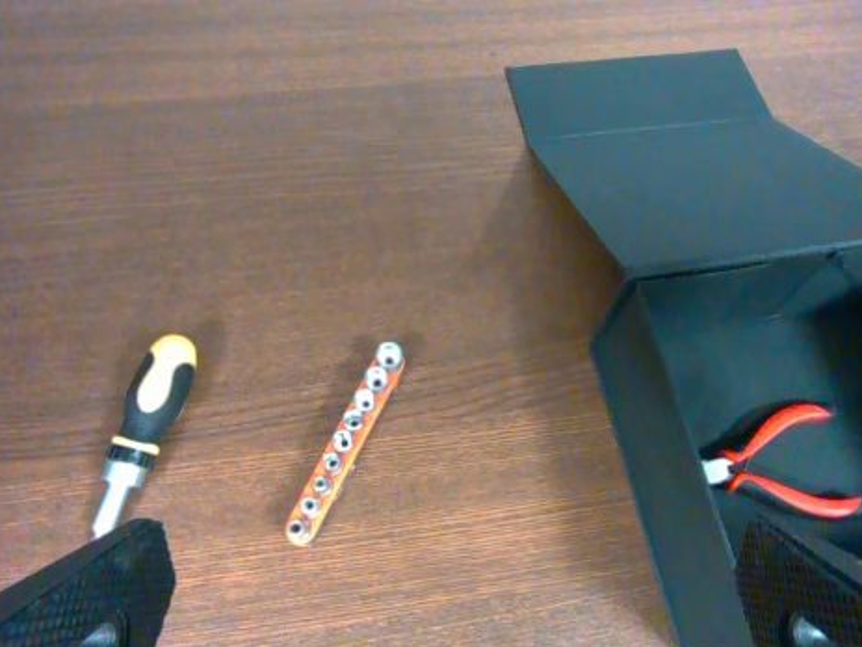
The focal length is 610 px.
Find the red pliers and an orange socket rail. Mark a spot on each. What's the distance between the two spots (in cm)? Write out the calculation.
Red pliers: at (723, 467), depth ≈ 34.2 cm
Orange socket rail: at (379, 380), depth ≈ 34.4 cm
Difference across the image ≈ 20.2 cm
Depth difference = 34.4 - 34.2 = 0.2 cm
Distance = √(difference across the image² + depth difference²) = √(20.2² + 0.2²) = 20.2 cm
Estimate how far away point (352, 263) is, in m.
0.396
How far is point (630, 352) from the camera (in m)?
0.328
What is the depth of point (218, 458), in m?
0.337
